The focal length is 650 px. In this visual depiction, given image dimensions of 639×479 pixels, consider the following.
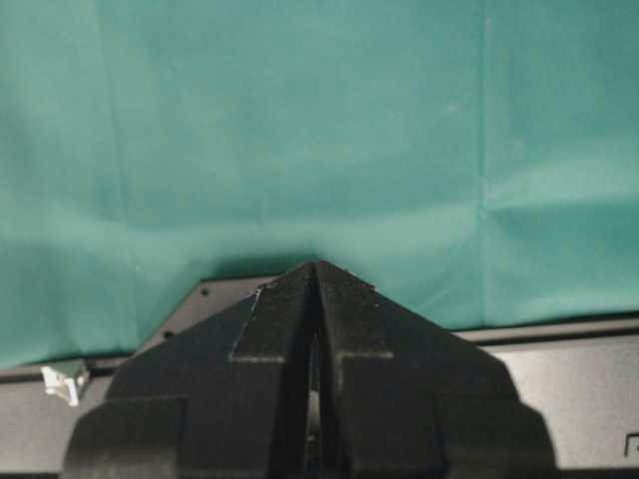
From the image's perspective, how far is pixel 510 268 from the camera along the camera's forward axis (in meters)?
0.445

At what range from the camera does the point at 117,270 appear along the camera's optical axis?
44.0cm

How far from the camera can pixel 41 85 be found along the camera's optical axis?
0.402m

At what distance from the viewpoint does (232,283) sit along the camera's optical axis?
0.433 metres

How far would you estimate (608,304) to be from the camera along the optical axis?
0.456 m

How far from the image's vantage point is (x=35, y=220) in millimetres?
429

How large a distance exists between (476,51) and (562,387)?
0.816 feet

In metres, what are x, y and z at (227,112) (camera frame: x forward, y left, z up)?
(0.409, 0.056, 0.088)

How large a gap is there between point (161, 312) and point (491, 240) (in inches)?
9.13

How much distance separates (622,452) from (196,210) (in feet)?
1.194

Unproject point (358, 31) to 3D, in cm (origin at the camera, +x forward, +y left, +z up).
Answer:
(39.6, -2.7, 13.4)

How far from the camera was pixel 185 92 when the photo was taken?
0.405 metres

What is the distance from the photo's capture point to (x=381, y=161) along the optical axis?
0.420 m

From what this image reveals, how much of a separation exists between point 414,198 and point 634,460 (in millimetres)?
267

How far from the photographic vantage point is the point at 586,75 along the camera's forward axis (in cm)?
40.9

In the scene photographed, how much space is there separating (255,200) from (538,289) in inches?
8.09

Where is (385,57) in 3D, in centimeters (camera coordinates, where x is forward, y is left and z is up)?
(40.1, -4.4, 12.0)

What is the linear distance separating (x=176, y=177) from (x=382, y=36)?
158 millimetres
